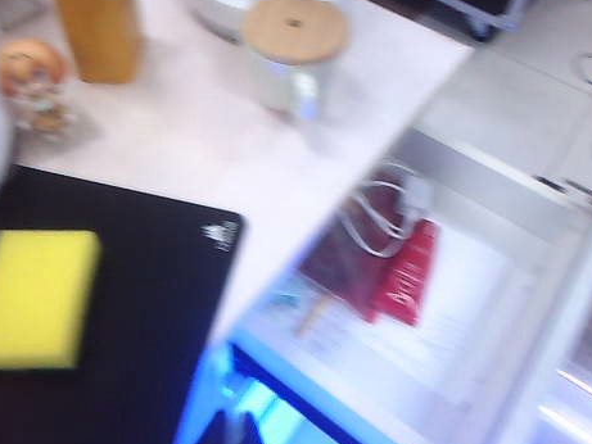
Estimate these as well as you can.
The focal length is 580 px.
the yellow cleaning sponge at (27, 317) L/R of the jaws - left
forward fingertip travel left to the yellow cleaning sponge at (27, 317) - 24 centimetres
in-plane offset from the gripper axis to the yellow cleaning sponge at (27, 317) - left: 17 centimetres, down: 19 centimetres
